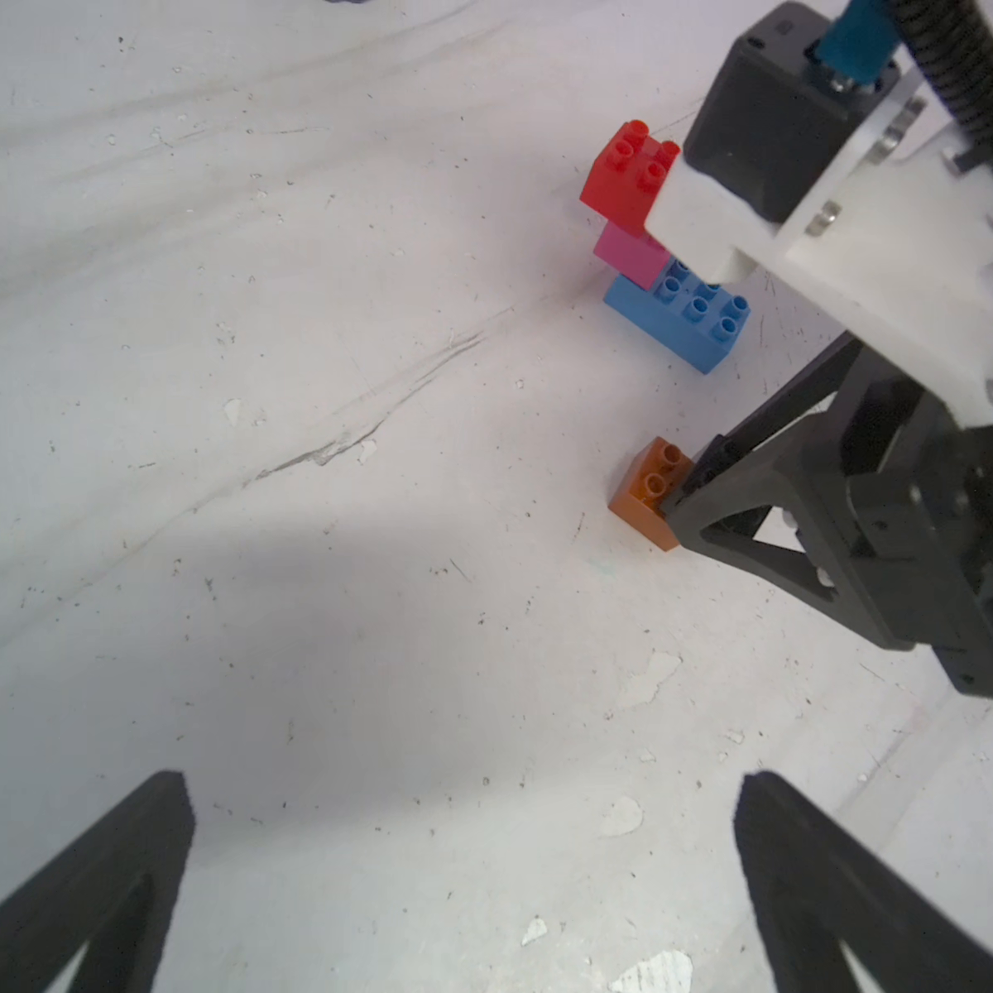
Image-frame vertical shift to point the gripper at the pink brick seen at (630,253): Up.
hand lateral shift for the pink brick seen at (630,253): Right: 7 centimetres.
tool tip to the blue brick seen at (685,312) along axis: 21 centimetres.
the orange brick seen at (663,467) separation from fingertips: 17 centimetres.
